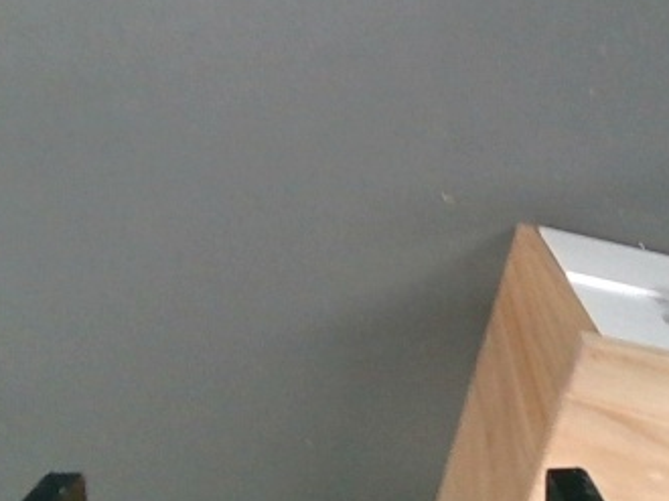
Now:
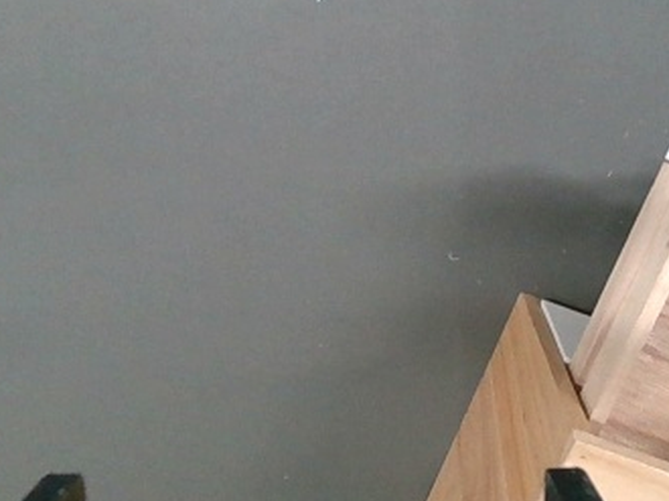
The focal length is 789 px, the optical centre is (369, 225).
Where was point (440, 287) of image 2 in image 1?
[437, 229]
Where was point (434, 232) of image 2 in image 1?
[424, 174]
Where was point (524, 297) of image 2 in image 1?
[521, 227]
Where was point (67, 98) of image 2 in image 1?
[41, 86]
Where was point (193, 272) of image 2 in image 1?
[189, 246]
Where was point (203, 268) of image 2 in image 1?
[198, 241]
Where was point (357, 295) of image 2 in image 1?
[355, 248]
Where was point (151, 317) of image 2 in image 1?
[152, 297]
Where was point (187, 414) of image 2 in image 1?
[201, 391]
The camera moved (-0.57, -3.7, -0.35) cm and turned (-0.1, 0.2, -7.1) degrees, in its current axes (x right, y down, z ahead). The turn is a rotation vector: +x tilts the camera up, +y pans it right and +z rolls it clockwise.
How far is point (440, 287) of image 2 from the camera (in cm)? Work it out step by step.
Match in image 1: (437, 229)
Lens distortion: small
With the camera's turn undone = (437, 229) rotated by (0.1, -0.2, 7.1) degrees = (433, 236)
Shift in y = 236 - 287 = -51 px
Pixels from centre = 236 - 225 = 11 px
Depth = (focal length * move down - pixels from centre * move ahead) / shift = (789 * (-3.7) - 11 * (-0.35)) / (-51) = (-2919.3 - (-3.85)) / (-51) = -2915.45 / (-51) = 57.2 cm
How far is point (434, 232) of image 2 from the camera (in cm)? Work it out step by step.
Match in image 1: (424, 174)
Lens distortion: small
With the camera's turn undone = (424, 174) rotated by (0.1, -0.2, 7.1) degrees = (427, 180)
Shift in y = 180 - 232 = -52 px
Pixels from centre = 180 - 225 = -45 px
Depth = (focal length * move down - pixels from centre * move ahead) / shift = (789 * (-3.7) - (-45) * (-0.35)) / (-52) = (-2919.3 - 15.75) / (-52) = -2935.05 / (-52) = 56.4 cm
